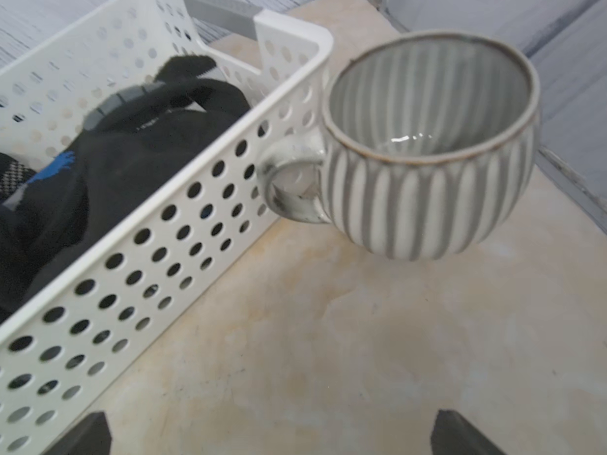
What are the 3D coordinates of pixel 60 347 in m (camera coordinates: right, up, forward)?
(-0.103, -0.047, 0.130)

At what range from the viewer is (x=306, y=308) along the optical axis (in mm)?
179

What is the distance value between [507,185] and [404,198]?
0.04m

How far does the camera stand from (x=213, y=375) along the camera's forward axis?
0.17 m

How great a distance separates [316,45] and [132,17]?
0.605 feet

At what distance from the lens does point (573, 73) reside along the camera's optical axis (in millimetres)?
237

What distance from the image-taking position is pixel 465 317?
167 mm

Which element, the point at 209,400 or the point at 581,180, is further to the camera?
the point at 581,180

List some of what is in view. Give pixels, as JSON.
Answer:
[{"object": "grey ribbed cup", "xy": [431, 140]}]

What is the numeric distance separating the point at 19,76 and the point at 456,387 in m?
0.32

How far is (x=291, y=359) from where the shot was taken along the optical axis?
0.17 meters

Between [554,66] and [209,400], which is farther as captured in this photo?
[554,66]

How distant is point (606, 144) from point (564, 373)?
152mm

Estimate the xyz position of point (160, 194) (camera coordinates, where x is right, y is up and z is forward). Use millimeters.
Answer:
(-57, 12, 125)

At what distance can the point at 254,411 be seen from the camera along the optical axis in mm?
156

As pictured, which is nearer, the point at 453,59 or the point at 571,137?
the point at 453,59

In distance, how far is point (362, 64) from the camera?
16.4 centimetres

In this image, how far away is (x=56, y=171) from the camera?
185 mm
